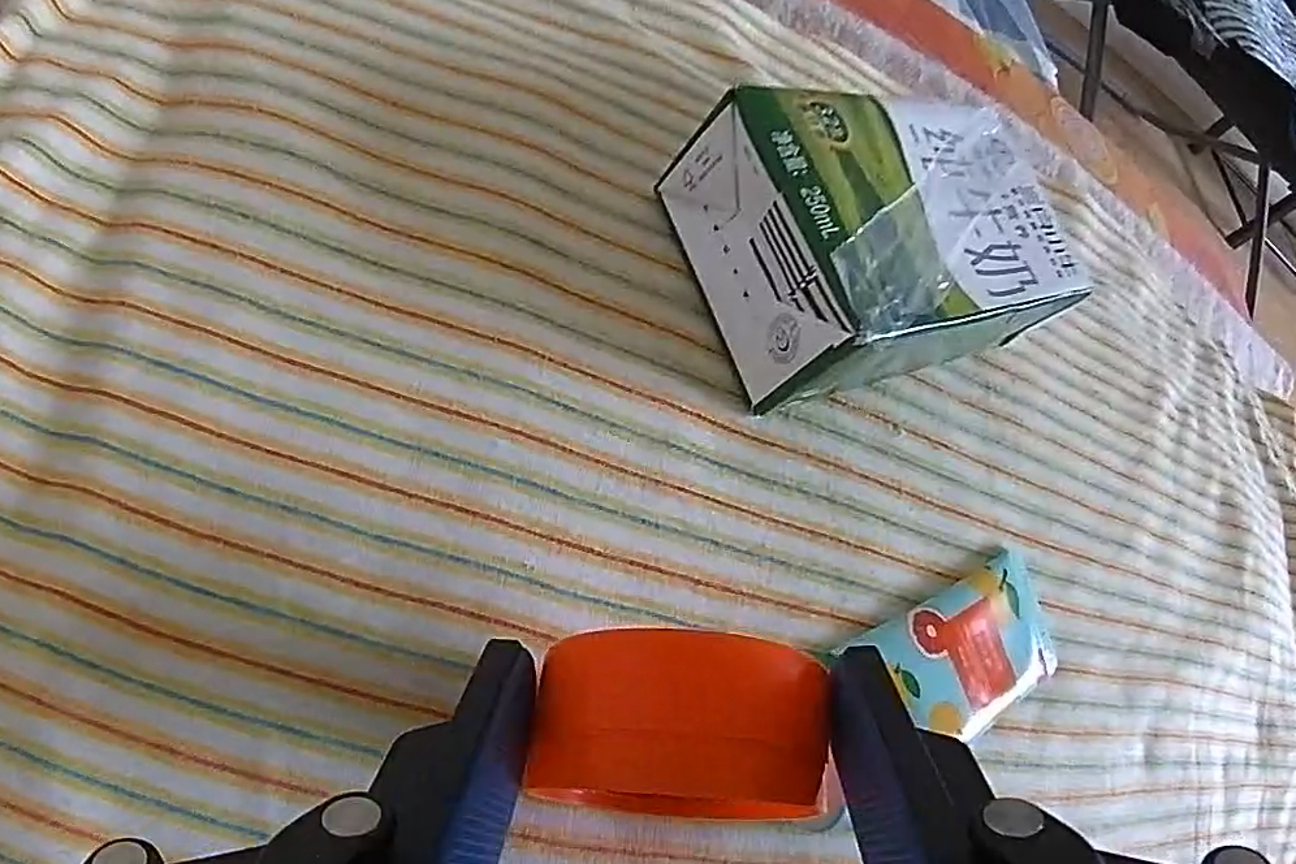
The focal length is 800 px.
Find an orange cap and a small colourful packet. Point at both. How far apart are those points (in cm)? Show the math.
Orange cap: pixel (647, 717), depth ≈ 10.0 cm
Small colourful packet: pixel (966, 652), depth ≈ 17.6 cm
Offset in the image plane ≈ 7.3 cm
Depth offset = 17.6 − 10.0 = 7.6 cm
Distance = √(offset in the image plane² + depth offset²) = √(7.3² + 7.6²) = 10.5 cm
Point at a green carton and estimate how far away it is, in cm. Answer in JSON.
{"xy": [856, 241], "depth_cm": 15.4}
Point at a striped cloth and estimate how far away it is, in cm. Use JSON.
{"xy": [264, 346], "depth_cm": 13.5}
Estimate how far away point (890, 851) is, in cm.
8.3
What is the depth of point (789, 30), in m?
0.24
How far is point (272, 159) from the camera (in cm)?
14.7
